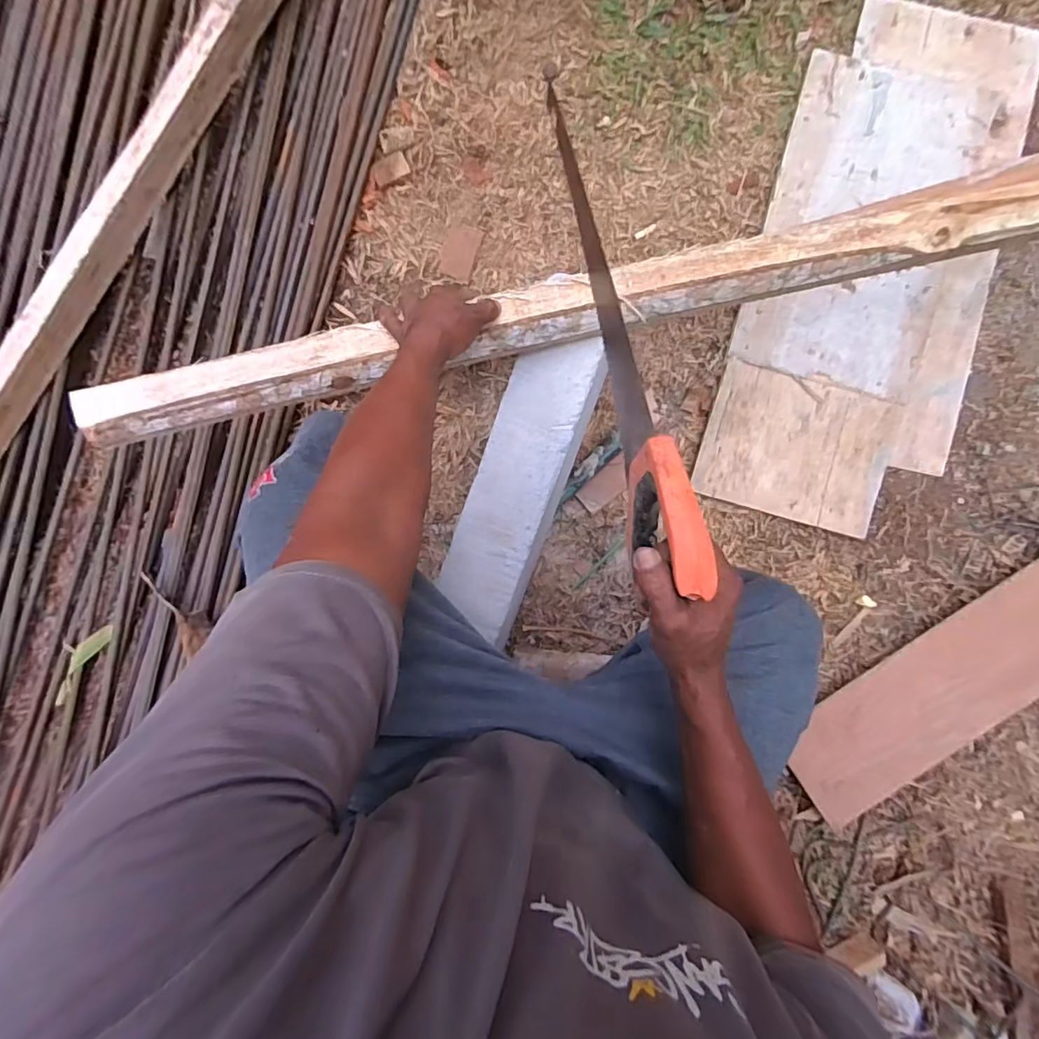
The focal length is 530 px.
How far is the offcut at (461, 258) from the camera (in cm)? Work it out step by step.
Opposite edges: (468, 225), (451, 280)
True size ≈ 9.5 cm
Size in pixels = √((468 - 451)² + (280 - 225)²) = 58 px
Distance = focal length · true size / size in pixels = 530 · 9.5 / 58 = 86.8 cm
